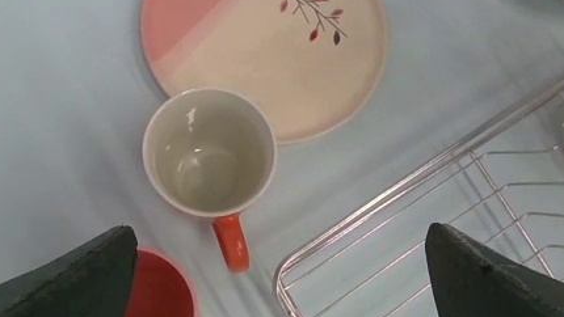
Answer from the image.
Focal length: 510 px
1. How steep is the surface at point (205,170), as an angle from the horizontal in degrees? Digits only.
4
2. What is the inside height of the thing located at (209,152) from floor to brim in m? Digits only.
0.096
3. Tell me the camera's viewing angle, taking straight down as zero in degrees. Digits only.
16
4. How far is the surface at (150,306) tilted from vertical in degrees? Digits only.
84
